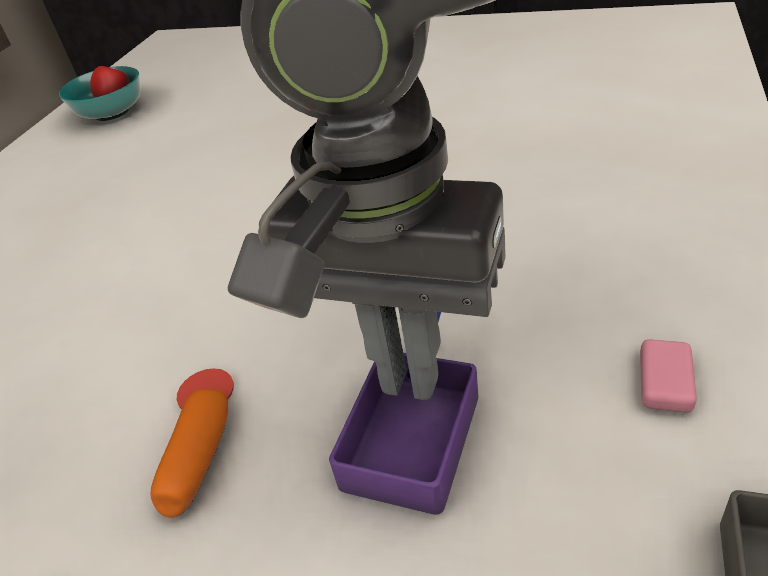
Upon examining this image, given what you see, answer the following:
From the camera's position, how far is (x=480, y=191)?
0.31m

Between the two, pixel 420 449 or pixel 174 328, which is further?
pixel 174 328

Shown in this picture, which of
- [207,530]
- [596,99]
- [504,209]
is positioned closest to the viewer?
[207,530]

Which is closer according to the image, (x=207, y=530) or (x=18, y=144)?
(x=207, y=530)

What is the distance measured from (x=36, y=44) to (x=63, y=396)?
2.39 m

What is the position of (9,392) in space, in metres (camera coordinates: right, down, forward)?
(-0.277, 0.077, 0.491)

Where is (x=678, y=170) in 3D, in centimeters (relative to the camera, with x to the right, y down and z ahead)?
(26.0, -10.4, 58.6)

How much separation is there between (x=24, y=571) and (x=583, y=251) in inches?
17.04

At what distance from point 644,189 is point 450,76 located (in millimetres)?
318

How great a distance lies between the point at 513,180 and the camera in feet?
2.00

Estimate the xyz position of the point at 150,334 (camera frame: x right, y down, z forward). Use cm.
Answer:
(-18.2, 3.6, 51.9)

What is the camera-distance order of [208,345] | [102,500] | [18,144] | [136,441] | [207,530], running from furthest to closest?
[18,144] → [208,345] → [136,441] → [102,500] → [207,530]

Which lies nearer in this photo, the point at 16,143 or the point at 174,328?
the point at 174,328

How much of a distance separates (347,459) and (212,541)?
8.8 cm

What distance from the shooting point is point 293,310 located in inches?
9.32

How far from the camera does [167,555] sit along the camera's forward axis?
0.37 metres

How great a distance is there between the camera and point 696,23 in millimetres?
816

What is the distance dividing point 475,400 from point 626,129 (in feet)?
1.22

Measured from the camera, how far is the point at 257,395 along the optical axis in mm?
455

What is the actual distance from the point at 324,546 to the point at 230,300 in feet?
0.77

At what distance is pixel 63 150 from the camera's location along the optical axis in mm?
794

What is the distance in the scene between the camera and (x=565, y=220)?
55.5cm

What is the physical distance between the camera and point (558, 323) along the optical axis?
1.531 ft
